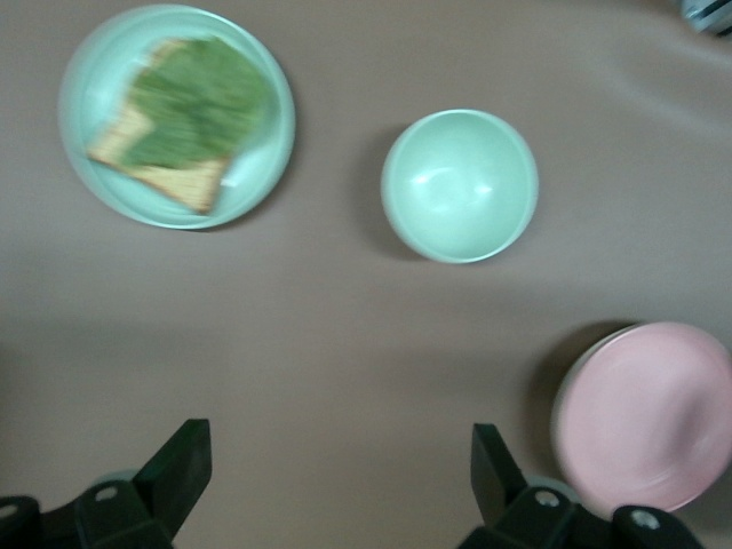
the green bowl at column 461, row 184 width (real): 14.1 centimeters.
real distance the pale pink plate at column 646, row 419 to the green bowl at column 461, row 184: 30.3 centimeters.
